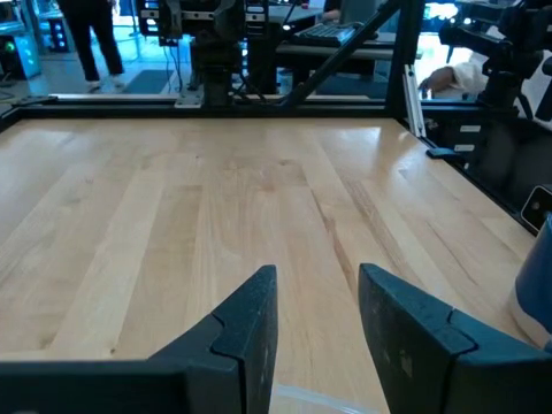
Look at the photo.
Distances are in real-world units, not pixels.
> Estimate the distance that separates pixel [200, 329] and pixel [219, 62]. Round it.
about 70 cm
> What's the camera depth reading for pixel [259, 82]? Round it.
about 109 cm
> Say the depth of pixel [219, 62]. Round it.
about 69 cm
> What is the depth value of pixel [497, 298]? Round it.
about 32 cm
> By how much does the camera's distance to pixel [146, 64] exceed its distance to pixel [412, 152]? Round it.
about 403 cm
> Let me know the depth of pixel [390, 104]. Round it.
about 75 cm
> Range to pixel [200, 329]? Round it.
about 7 cm
